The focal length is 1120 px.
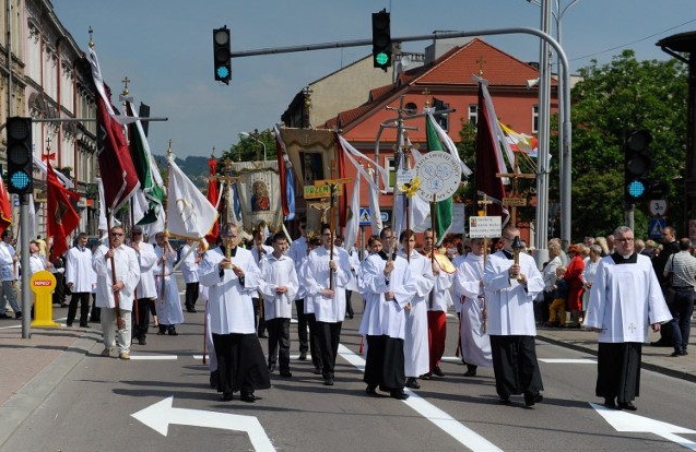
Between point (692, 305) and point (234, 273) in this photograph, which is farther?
point (692, 305)

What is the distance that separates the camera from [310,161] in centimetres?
1956

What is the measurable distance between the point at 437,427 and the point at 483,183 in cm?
1054

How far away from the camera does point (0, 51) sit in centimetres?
4815

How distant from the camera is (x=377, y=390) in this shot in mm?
12852

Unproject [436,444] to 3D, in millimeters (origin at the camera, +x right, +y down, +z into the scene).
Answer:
(719, 1780, 9094)

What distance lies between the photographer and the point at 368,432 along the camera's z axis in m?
9.66

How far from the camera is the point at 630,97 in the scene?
177 feet

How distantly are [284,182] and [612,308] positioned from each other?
10165mm

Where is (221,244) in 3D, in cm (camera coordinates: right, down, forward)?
(-138, 20, 1223)

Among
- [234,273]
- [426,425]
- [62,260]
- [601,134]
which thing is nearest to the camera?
[426,425]

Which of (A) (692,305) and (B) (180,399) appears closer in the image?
(B) (180,399)

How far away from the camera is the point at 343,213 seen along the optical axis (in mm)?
20203

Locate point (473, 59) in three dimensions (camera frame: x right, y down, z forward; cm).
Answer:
(776, -1028, 6907)

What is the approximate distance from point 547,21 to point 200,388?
13.7 m

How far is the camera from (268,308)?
14226 millimetres

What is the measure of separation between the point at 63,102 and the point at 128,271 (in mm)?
56557

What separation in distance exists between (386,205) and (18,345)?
165 ft

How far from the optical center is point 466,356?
46.1 ft

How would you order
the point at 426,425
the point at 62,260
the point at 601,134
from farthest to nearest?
the point at 601,134
the point at 62,260
the point at 426,425

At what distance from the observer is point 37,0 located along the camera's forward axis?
2245 inches

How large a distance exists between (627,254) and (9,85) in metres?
37.1

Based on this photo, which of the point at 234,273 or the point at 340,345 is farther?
the point at 340,345
